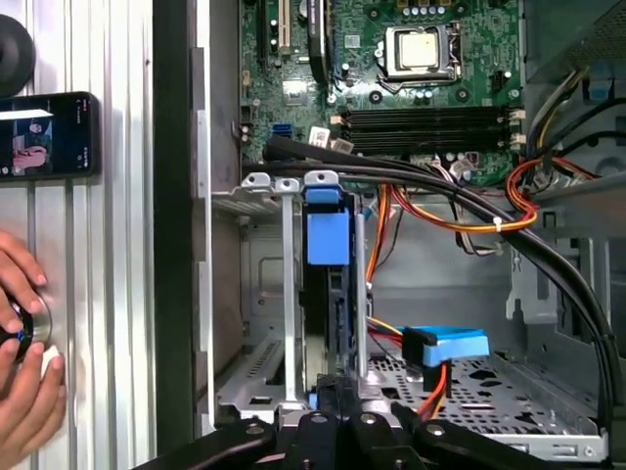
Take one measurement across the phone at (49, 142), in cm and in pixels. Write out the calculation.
Real span: about 8.0 cm
Edges: (47, 94), (51, 178)
Span in the image = sqrt((51 - 47)^2 + (178 - 94)^2) = 84 px
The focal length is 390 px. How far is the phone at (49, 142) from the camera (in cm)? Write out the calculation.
Depth = focal length * real span / span in the image = 390 * 8.0 / 84 = 37.1 cm
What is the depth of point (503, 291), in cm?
34.4
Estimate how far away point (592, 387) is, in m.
0.246
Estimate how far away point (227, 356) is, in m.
0.275
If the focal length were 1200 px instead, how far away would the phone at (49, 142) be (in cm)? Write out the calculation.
Depth = focal length * real span / span in the image = 1200 * 8.0 / 84 = 114.3 cm
